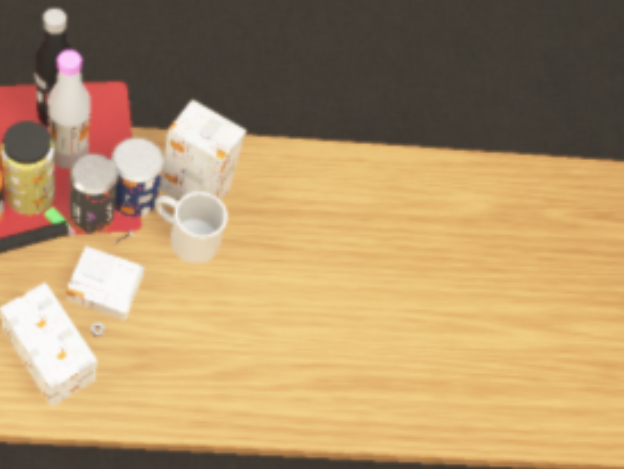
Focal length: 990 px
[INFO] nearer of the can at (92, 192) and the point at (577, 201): The can at (92, 192)
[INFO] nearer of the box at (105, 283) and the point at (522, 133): The box at (105, 283)
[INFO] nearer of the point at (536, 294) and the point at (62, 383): The point at (62, 383)
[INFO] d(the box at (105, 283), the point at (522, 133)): 172cm
